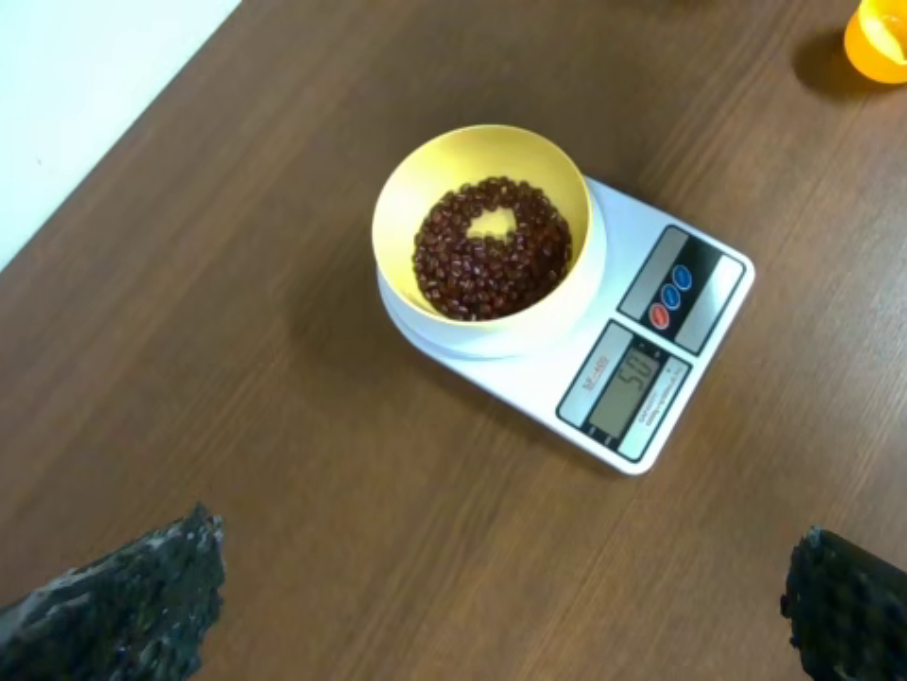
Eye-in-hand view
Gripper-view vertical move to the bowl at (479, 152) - up
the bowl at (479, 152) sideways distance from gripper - left 2.2 cm
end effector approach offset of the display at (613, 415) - 22.9 cm
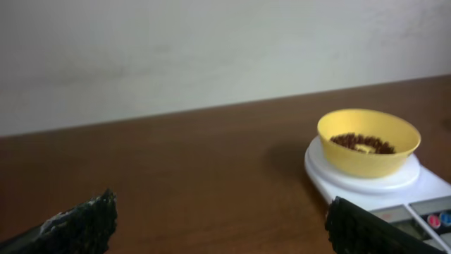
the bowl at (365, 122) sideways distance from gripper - right 21.7 cm
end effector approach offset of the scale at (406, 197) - 14.2 cm
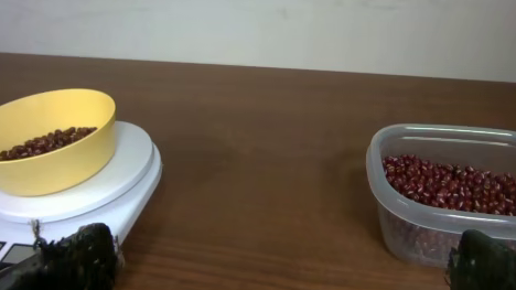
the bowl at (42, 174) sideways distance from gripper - left 19.1 cm
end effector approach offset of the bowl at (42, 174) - 15.7 cm
